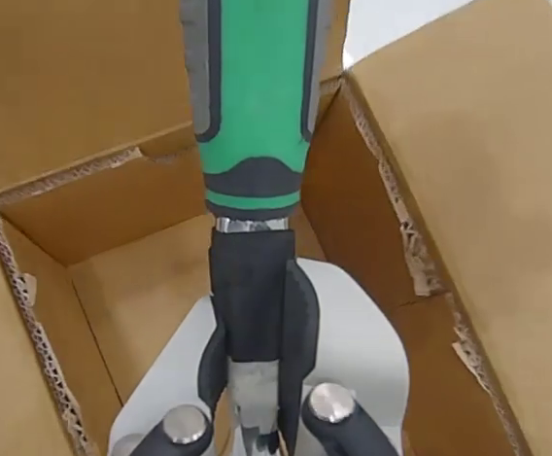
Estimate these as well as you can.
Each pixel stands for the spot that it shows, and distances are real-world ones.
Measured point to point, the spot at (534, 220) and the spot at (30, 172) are 28.5 cm apart.
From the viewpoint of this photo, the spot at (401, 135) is 28.5 cm away.
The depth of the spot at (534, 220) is 26.3 cm.
